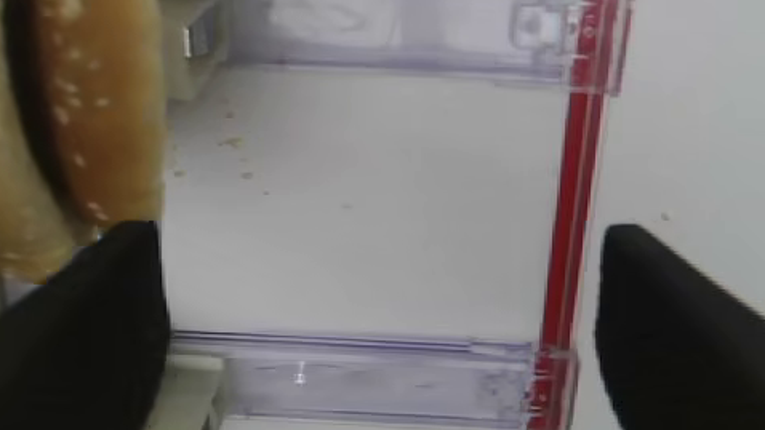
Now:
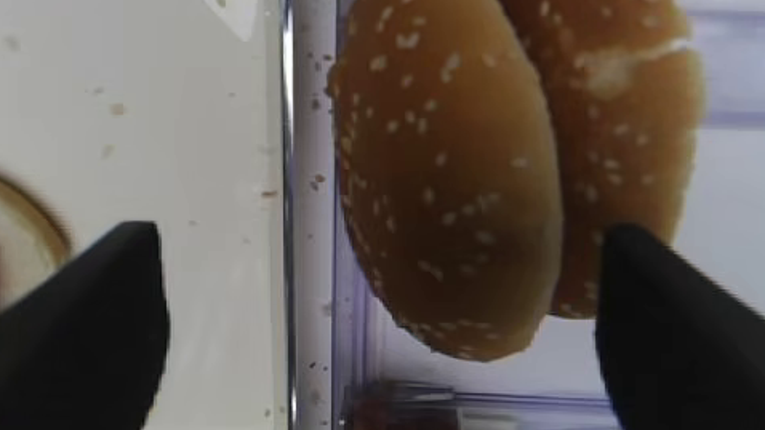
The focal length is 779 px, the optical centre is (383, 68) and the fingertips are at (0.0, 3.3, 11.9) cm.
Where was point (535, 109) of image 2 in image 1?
out of view
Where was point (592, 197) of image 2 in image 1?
[65, 120]
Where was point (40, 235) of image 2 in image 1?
out of view
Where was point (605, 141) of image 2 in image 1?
[66, 66]
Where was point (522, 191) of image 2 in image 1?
out of view
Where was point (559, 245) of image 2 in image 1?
[26, 165]
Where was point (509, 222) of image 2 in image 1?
out of view
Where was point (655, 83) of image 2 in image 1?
[103, 11]
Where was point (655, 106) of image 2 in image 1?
[104, 33]
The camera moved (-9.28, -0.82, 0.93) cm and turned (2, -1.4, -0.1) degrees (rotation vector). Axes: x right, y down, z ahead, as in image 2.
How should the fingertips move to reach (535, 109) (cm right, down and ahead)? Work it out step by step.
In image 1: out of view, so can't triangulate
Depth by eye ≈ 13.2 cm
Right of the camera = (x − centre x) × depth ÷ focal length = (535 − 383) × 13.2 ÷ 779 = 2.6 cm
Down from the camera = (y − centre y) × depth ÷ focal length = (109 − 68) × 13.2 ÷ 779 = 0.7 cm
From the fingertips = (right, down, depth) − fingertips = (2.6, 0.7, 13.2) − (0.0, 3.3, 11.9) = (2.6, -2.6, 1.3) cm
Between the fingers? no
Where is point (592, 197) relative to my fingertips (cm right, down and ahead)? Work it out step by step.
In image 1: (65, 120)
Lens distortion: small
Without the rotation = (65, 120) rotated by (-2, 1.4, 0.1) degrees = (86, 146)
Disparity in x = 86 − 592 = -506 px
Pixels from centre = 86 − 383 = -297 px
Depth = (focal length × move right − pixels from centre × move ahead) ÷ disparity = (779 × (-9.28) − (-297) × 0.93) ÷ (-506) = (-7229.12 − (-276.21)) ÷ (-506) = -6952.91 ÷ (-506) = 13.7 cm
Right of the camera = (x − centre x) × depth ÷ focal length = (592 − 383) × 13.7 ÷ 779 = 3.7 cm
Down from the camera = (y − centre y) × depth ÷ focal length = (197 − 68) × 13.7 ÷ 779 = 2.3 cm
From the fingertips = (right, down, depth) − fingertips = (3.7, 2.3, 13.7) − (0.0, 3.3, 11.9) = (3.7, -1.0, 1.8) cm
Between the fingers? no
